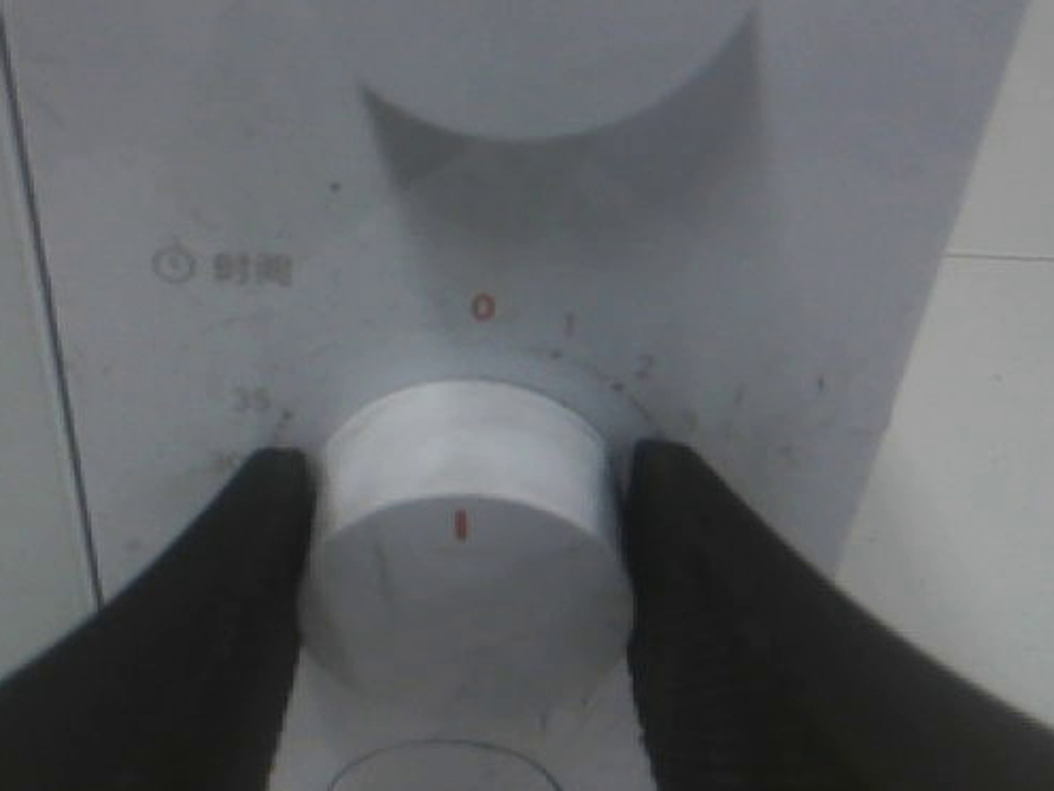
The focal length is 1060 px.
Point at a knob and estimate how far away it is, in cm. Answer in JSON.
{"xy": [468, 592], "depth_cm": 11.1}
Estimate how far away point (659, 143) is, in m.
0.104
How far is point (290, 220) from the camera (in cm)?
10.9
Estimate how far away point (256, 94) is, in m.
0.102
